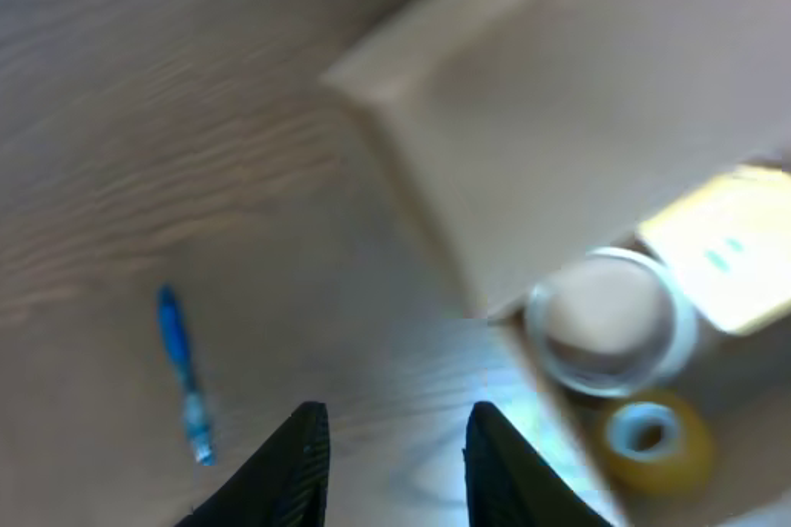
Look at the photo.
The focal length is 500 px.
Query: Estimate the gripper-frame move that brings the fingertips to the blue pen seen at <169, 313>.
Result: Left by 16.8 centimetres, down by 13.4 centimetres, forward by 24.4 centimetres.
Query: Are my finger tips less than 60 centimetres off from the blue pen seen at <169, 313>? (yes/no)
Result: Yes.
